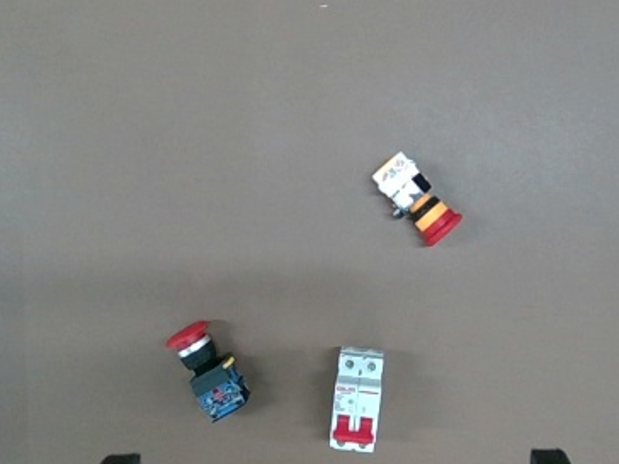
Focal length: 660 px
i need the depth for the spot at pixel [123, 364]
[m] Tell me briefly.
Approximately 0.586 metres.
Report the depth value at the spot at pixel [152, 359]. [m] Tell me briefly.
0.583 metres from the camera.
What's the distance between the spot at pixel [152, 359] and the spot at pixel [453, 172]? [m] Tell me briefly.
About 0.304 metres apart.
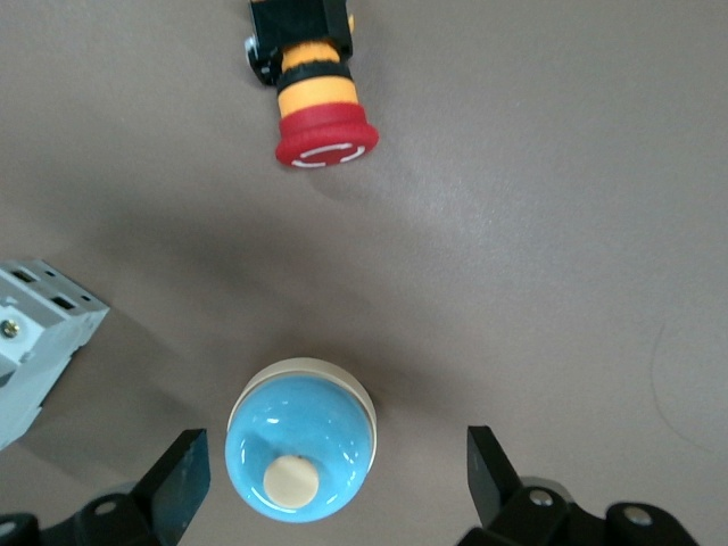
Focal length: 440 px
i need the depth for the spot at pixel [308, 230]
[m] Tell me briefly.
Approximately 0.184 metres.
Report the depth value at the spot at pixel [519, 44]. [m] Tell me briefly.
0.174 metres from the camera.
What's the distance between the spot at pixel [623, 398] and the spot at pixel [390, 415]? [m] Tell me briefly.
About 0.104 metres apart.
